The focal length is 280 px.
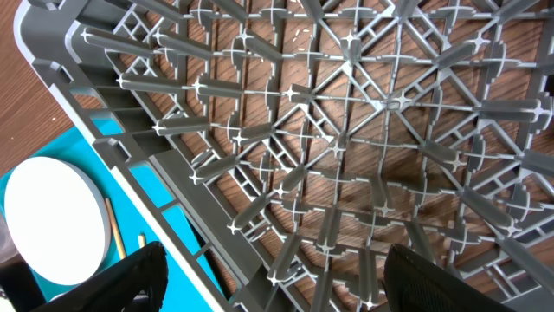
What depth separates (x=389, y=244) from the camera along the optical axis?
28.5 centimetres

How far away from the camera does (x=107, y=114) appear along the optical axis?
275 mm

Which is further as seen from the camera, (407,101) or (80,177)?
(80,177)

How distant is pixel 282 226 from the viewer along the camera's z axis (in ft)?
1.02

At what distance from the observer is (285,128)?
11.31 inches

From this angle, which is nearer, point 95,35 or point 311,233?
point 95,35

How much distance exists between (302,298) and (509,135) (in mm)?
260

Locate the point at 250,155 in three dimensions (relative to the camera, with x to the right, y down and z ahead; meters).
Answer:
(-0.026, 0.001, 0.302)

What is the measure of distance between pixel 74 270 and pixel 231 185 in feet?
0.94

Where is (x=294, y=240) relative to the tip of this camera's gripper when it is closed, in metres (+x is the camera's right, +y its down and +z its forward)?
(0.021, 0.052, 0.192)

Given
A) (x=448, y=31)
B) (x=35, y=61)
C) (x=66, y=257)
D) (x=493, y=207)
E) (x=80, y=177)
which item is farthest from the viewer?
(x=66, y=257)

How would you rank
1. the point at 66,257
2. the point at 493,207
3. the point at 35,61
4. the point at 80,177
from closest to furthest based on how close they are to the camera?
1. the point at 493,207
2. the point at 35,61
3. the point at 80,177
4. the point at 66,257

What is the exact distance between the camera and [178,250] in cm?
23.8

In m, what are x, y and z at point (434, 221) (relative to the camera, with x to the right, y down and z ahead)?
(0.151, 0.063, 0.264)

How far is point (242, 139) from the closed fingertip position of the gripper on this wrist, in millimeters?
139

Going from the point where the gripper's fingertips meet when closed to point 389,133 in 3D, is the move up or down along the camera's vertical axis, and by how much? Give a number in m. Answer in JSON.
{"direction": "up", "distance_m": 0.054}

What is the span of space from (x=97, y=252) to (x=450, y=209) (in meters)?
0.43

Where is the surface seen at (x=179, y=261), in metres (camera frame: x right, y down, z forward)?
(-0.081, 0.090, 0.238)

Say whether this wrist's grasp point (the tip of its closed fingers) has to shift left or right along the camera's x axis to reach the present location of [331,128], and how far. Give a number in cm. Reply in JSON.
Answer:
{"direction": "right", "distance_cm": 5.5}

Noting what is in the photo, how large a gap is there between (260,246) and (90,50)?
0.29 m

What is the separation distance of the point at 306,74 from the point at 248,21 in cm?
8.1

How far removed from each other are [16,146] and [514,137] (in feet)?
2.03

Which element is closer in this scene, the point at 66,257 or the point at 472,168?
the point at 472,168

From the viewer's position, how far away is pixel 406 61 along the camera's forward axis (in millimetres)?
242

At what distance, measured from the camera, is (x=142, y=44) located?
296mm

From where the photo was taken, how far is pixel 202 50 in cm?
27.3

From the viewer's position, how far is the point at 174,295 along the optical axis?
1.223 feet
